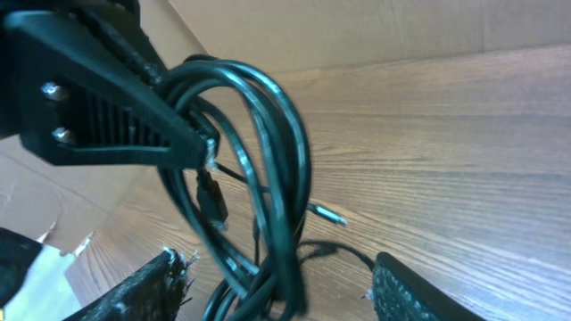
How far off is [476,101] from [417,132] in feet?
0.351

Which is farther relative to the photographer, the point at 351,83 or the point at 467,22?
the point at 351,83

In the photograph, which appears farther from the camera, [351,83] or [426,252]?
[351,83]

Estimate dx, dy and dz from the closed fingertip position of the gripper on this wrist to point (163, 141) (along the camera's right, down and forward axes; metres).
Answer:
(-0.049, -0.042, 0.023)

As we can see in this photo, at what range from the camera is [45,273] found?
198.9 cm

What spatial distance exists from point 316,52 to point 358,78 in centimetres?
15.0

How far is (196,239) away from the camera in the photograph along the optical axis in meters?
0.633

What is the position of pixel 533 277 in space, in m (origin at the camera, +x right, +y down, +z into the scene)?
(0.277, 0.132, 0.319)

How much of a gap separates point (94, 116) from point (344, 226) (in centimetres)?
40.8

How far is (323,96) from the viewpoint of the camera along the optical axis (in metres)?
0.715

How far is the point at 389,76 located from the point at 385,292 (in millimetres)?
634

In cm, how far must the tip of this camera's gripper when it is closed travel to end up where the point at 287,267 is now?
0.7

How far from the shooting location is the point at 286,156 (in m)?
0.094

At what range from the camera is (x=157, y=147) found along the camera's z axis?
0.395 ft

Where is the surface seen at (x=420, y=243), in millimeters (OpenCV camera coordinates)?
(190, 117, 398)

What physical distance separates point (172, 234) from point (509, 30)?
0.793 m

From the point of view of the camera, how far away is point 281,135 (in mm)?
92

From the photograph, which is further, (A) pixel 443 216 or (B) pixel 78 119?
(A) pixel 443 216

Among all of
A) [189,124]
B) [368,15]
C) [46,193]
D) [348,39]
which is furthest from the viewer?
[46,193]

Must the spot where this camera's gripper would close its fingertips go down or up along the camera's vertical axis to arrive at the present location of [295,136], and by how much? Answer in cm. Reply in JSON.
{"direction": "up", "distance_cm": 4.2}

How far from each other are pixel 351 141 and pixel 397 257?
247 millimetres

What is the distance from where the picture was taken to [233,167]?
0.725m

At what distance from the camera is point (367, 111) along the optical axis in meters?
0.605

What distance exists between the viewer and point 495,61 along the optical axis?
0.518 m

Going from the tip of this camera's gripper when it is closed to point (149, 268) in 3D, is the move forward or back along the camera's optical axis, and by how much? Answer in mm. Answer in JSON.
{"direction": "back", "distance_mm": 20}

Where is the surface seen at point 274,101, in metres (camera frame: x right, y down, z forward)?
(-0.003, -0.019, 0.095)

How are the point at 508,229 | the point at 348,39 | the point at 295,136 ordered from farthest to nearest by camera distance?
the point at 348,39, the point at 508,229, the point at 295,136
